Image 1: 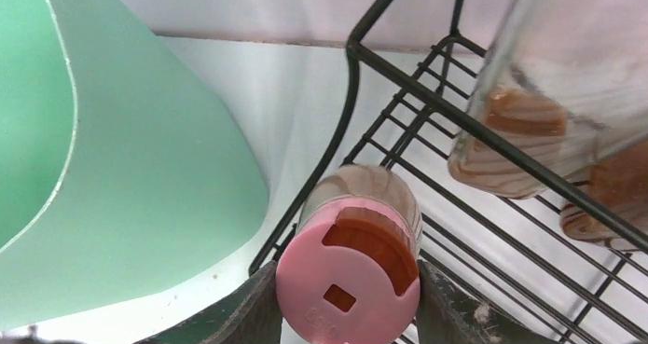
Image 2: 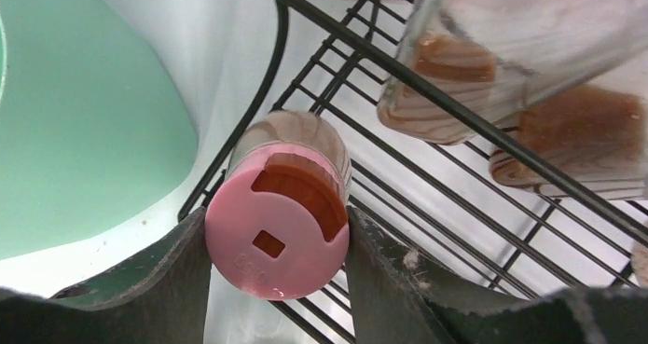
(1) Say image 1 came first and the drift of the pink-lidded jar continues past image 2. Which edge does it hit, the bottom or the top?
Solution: the top
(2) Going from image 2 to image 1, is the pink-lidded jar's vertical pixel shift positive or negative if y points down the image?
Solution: positive
